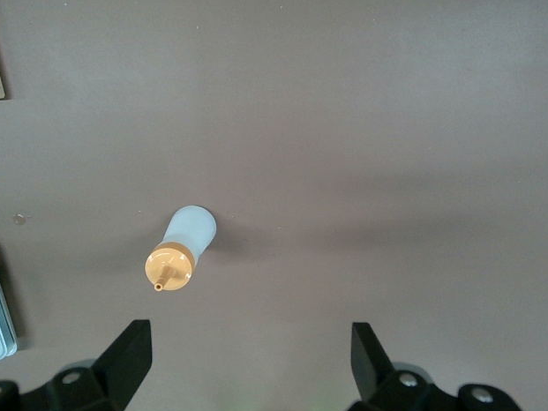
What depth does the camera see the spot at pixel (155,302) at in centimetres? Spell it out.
fifty-seven centimetres
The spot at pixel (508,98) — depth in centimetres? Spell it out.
fifty-one centimetres
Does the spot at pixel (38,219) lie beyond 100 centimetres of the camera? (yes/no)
no
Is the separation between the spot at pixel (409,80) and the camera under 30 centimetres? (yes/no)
no
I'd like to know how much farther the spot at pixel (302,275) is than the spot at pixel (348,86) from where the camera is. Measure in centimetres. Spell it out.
seven centimetres
